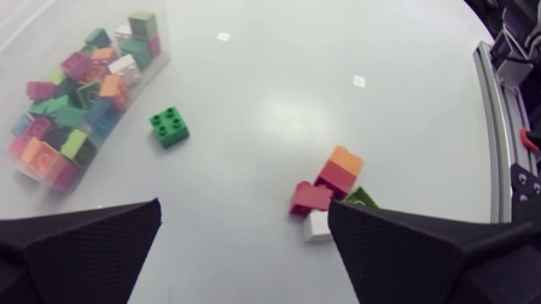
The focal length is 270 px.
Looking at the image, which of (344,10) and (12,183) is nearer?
(12,183)

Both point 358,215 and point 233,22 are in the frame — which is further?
point 233,22

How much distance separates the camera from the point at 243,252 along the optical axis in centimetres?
23.0

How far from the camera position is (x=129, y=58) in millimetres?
250

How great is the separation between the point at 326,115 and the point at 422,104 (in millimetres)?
146

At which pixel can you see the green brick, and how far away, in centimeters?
(168, 126), 26.2 centimeters

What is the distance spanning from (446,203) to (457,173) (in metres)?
0.048

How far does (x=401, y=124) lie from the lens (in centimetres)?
30.9

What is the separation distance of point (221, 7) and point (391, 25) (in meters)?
0.294

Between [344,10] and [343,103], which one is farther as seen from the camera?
[344,10]

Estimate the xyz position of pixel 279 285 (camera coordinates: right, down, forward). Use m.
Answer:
(0.010, 0.116, 0.219)

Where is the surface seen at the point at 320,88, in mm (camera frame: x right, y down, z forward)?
(62, -76, 324)

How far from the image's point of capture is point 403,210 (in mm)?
258

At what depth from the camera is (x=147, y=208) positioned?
0.312 ft

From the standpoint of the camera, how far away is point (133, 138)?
27.3 centimetres

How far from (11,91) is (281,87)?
27.8cm

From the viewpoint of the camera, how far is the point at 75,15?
0.491 feet

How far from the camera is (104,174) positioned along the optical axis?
251 mm
